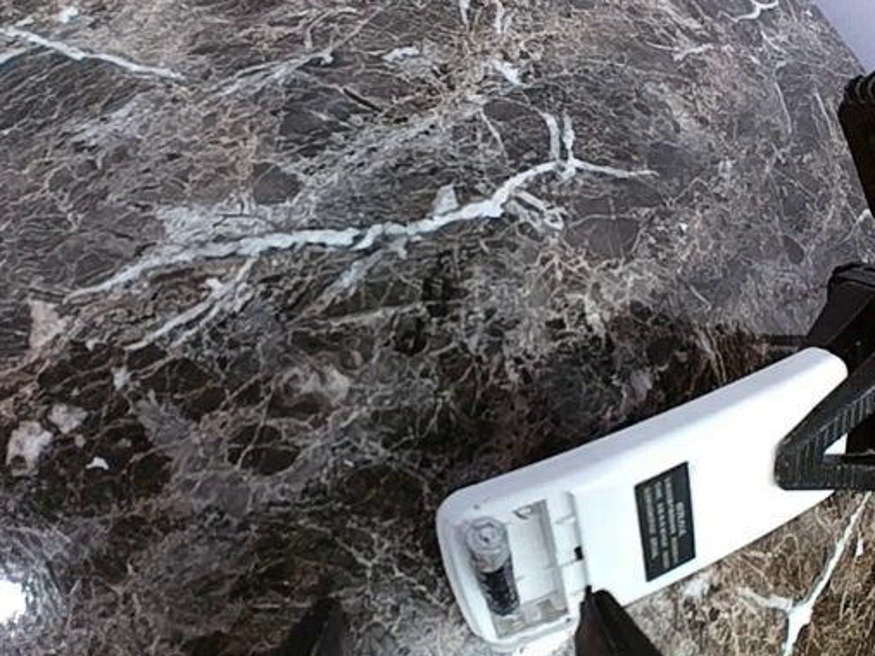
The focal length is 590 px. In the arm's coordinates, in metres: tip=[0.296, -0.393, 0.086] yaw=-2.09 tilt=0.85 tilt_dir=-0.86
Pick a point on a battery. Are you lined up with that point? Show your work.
Battery: at (487, 537)
Spot straight below the gripper: (374, 585)
Gap right in the image ≈ 0.019 m
Gap up in the image ≈ 0.015 m
Image right, in the arm's axes = (cos(yaw), sin(yaw)) = (cos(-2.09), sin(-2.09)) = (-0.496, -0.868)
Image up, in the arm's axes = (-sin(yaw), cos(yaw)) = (0.868, -0.496)
Move = gap right × image right + gap up × image up = 0.019 × (-0.496, -0.868) + 0.015 × (0.868, -0.496) = (0.004, -0.024) m
Target = tip + move = (0.296, -0.393) + (0.004, -0.024) = (0.300, -0.417) m
Length of the move = √(0.004² + (-0.024)²) = 0.024 m
Lined up (within 0.02 m)? 0.024 ≥ 0.02, so no
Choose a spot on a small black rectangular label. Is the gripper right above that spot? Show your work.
Small black rectangular label: at (663, 499)
Spot straight below the gripper: (374, 585)
Gap right in the image ≈ 0.067 m
Gap up in the image ≈ 0.021 m
Image right, in the arm's axes = (cos(yaw), sin(yaw)) = (cos(-2.09), sin(-2.09)) = (-0.496, -0.868)
Image up, in the arm's axes = (-sin(yaw), cos(yaw)) = (0.868, -0.496)
Move = gap right × image right + gap up × image up = 0.067 × (-0.496, -0.868) + 0.021 × (0.868, -0.496) = (-0.015, -0.069) m
Target = tip + move = (0.296, -0.393) + (-0.015, -0.069) = (0.281, -0.462) m
Length of the move = √((-0.015)² + (-0.069)²) = 0.071 m
Lined up (within 0.02 m)? 0.071 ≥ 0.02, so no
